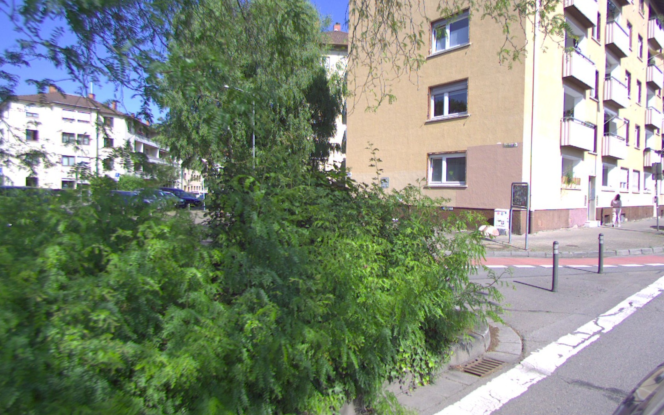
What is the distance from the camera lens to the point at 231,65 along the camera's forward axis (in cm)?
165

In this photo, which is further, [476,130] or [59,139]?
[59,139]

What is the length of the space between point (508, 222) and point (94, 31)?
14373mm

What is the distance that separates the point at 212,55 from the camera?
1625mm

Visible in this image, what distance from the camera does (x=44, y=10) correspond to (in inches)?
54.3

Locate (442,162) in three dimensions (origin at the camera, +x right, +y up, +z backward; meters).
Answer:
(4.77, 1.86, -16.49)

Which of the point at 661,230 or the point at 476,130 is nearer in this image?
the point at 476,130

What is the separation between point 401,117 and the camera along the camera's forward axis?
58.9ft

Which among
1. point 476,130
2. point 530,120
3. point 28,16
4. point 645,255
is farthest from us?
point 476,130

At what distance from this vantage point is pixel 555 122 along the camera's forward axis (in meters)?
15.4

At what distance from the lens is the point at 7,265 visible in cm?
268

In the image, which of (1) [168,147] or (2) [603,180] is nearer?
(2) [603,180]

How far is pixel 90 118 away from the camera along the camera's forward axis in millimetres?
53017

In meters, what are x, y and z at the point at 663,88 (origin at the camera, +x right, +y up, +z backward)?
(25.03, 8.63, -28.66)

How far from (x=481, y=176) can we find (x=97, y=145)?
56240 millimetres

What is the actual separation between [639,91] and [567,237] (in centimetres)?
1805

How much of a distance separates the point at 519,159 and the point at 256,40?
14.3 meters

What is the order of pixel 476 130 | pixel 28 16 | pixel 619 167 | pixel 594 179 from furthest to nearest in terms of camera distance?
pixel 619 167 > pixel 594 179 > pixel 476 130 > pixel 28 16

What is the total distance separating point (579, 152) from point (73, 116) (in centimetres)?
5771

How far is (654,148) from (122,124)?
6188 cm

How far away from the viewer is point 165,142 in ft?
86.9

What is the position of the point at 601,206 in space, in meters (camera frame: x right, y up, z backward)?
(13.77, 0.03, -19.53)

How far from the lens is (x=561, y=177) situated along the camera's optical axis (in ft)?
52.2
